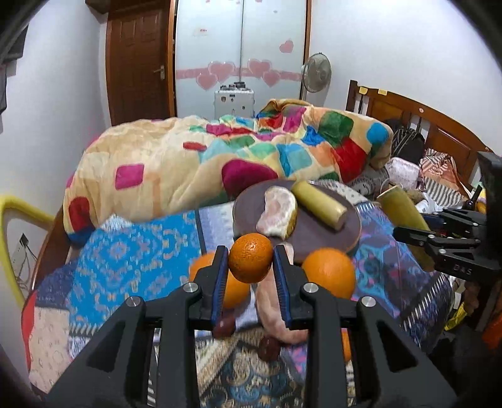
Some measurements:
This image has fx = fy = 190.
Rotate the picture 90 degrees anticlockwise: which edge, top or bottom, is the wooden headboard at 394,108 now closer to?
top
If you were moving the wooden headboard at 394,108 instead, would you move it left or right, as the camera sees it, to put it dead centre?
left
